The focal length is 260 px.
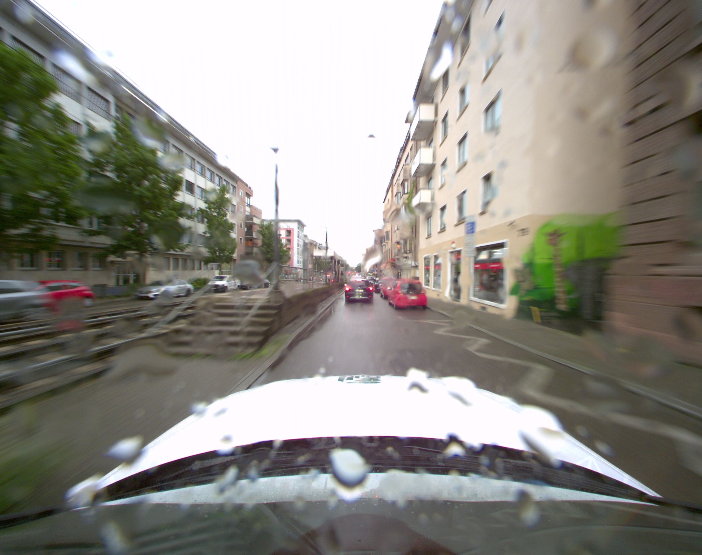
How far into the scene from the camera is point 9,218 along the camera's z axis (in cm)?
1336

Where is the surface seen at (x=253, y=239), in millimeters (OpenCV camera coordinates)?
(-20285, -6994, 51744)

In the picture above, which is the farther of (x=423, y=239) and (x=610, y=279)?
(x=423, y=239)

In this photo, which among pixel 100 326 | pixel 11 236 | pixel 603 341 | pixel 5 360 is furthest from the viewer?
pixel 11 236

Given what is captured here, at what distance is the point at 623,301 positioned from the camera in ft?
17.7

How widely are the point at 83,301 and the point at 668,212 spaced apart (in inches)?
860

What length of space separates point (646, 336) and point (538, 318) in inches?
144

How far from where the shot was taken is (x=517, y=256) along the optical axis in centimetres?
919

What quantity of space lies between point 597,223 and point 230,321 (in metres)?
11.3

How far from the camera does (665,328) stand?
466 cm

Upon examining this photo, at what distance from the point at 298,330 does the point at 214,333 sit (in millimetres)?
2078

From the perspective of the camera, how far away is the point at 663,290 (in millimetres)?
4706

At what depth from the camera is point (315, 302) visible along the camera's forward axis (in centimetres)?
1291

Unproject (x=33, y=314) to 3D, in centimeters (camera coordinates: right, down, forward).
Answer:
(-1127, 133, 919)

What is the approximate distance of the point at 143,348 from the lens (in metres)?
5.91

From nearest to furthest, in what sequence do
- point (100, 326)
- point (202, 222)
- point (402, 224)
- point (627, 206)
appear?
point (627, 206)
point (100, 326)
point (402, 224)
point (202, 222)

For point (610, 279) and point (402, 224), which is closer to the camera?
point (610, 279)

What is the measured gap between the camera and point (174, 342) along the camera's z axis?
5.33m

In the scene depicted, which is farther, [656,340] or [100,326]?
[100,326]

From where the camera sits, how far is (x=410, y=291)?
12.8m

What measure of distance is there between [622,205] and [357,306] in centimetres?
1147

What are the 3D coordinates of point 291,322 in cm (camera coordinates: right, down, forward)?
(-205, 144, 834)

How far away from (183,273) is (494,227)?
3422 cm
